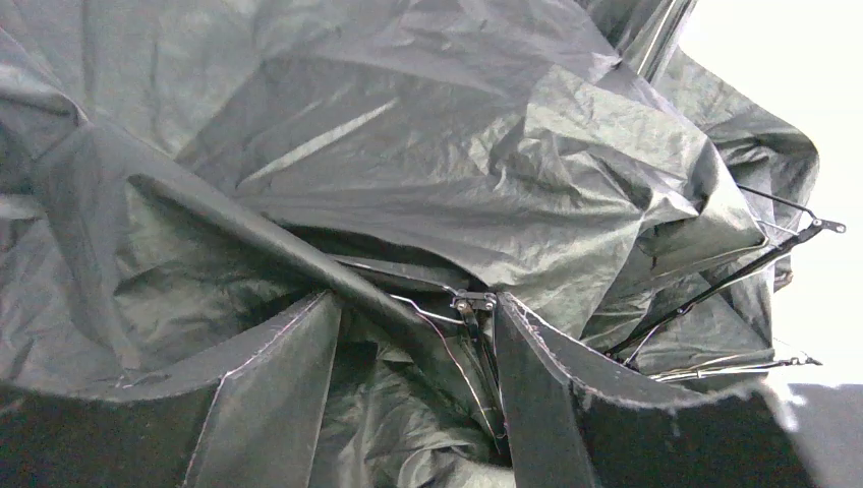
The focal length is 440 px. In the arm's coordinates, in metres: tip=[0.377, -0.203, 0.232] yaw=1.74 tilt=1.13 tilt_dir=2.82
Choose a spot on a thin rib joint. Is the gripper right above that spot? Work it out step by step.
Thin rib joint: pixel (474, 302)
Going straight down, the gripper lands at: (413, 299)
Offset right in the image: about 0.006 m
Offset up in the image: about 0.000 m
Image right, in the arm's axes = (cos(yaw), sin(yaw)) = (cos(1.74), sin(1.74)) = (-0.168, 0.986)
Image up, in the arm's axes = (-sin(yaw), cos(yaw)) = (-0.986, -0.168)
Move = offset right * image right + offset up * image up = 0.006 * (-0.168, 0.986) + 0.000 * (-0.986, -0.168) = (-0.001, 0.006) m
Target = tip + move = (0.377, -0.203) + (-0.001, 0.006) = (0.376, -0.197) m
Distance to move = sqrt((-0.001)^2 + 0.006^2) = 0.006 m
Lined up (within 0.02 m)? 0.006 < 0.02, so yes
